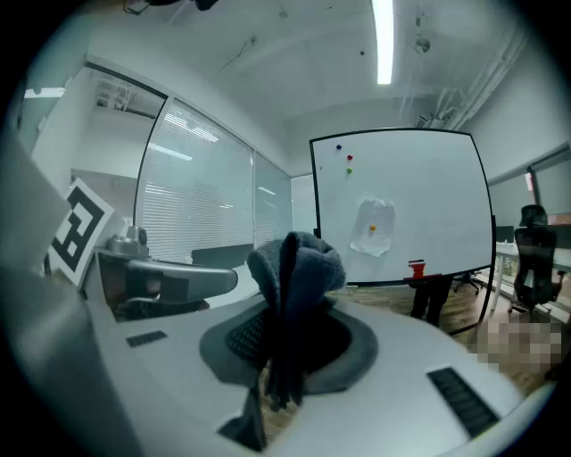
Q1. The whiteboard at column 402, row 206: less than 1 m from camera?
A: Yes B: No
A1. A

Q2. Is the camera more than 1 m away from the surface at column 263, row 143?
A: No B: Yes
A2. B

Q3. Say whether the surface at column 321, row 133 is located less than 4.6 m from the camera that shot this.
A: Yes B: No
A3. A

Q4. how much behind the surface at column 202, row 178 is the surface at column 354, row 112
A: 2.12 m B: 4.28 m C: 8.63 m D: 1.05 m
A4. D

